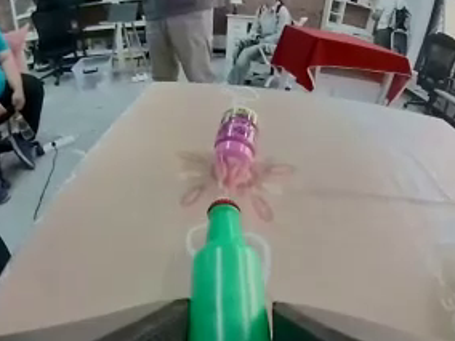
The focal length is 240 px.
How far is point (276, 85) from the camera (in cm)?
281.6
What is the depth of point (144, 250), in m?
0.15
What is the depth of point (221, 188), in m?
0.20
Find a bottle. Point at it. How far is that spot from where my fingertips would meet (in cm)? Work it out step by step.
Where the fingertips would meet: at (218, 302), depth ≈ 10.7 cm
Bottle: at (229, 328), depth ≈ 8.8 cm
Ahead = object depth - fingertip depth = 8.8 - 10.7 = -1.9 cm
Right of the fingertips ≈ 0.6 cm
Down from the fingertips ≈ 0.3 cm
Distance = √(ahead² + right² + down²) = √((-1.9)² + 0.6² + 0.3²) = 2.0 cm
